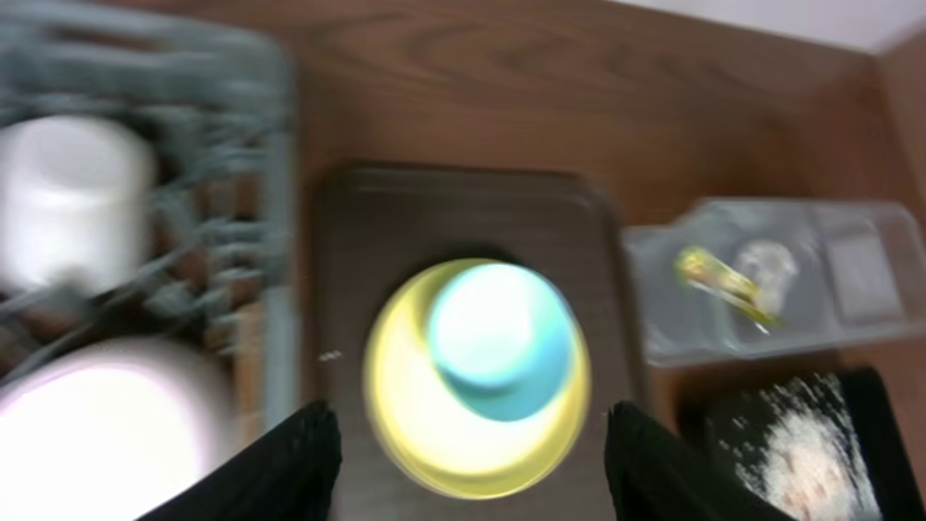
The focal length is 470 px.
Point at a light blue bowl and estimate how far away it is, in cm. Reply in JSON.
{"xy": [499, 319], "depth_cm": 40.4}
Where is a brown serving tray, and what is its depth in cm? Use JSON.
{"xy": [402, 219], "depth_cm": 40.2}
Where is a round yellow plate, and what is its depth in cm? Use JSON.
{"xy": [473, 456], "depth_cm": 37.2}
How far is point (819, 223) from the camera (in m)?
0.529
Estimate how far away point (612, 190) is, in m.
0.498
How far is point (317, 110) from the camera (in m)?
0.401
